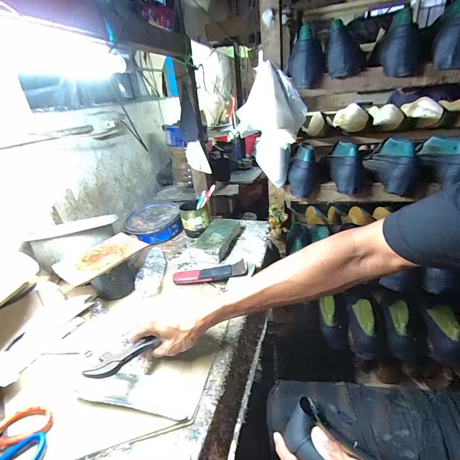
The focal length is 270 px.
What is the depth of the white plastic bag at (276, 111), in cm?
64.7
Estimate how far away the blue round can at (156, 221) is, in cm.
90.5
